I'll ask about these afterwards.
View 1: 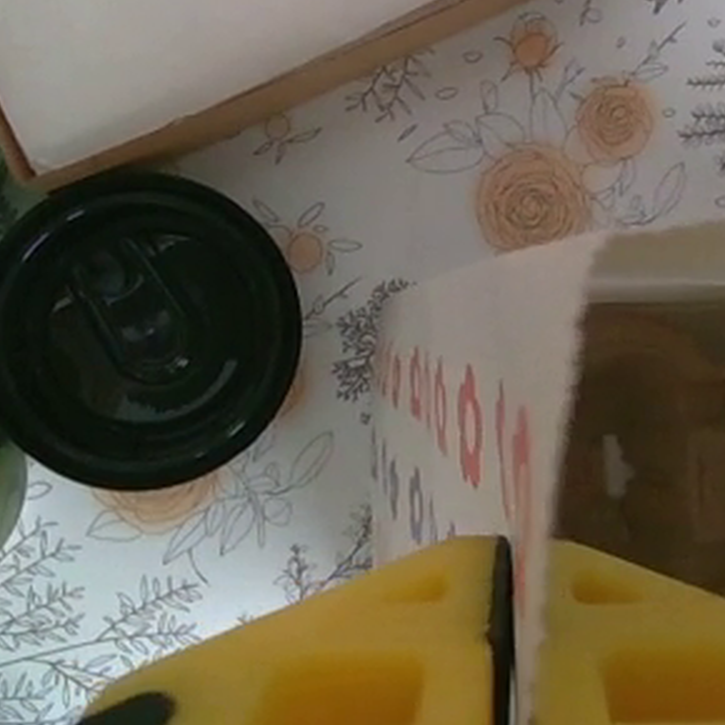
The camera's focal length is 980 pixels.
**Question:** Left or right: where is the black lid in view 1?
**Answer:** left

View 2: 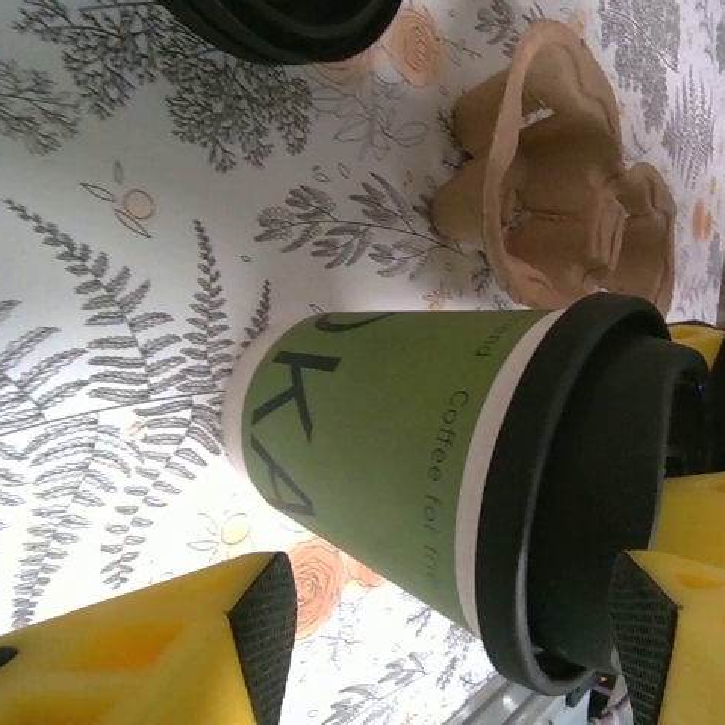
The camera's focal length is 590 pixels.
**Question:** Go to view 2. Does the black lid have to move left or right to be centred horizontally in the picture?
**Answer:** left

